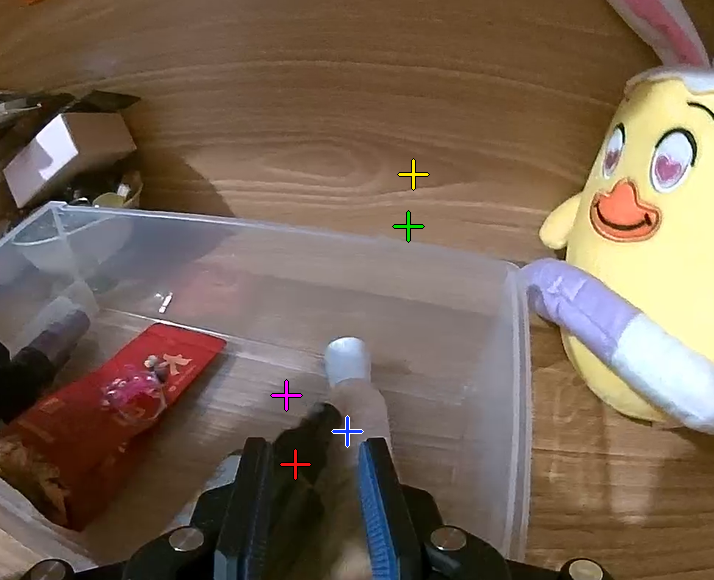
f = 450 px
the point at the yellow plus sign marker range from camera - 29.5 cm.
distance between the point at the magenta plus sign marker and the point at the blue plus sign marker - 5.4 cm.
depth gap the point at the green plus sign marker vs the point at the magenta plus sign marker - 10.1 cm.
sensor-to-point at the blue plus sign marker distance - 17.3 cm.
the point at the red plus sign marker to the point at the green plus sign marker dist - 20.5 cm.
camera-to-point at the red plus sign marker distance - 15.2 cm.
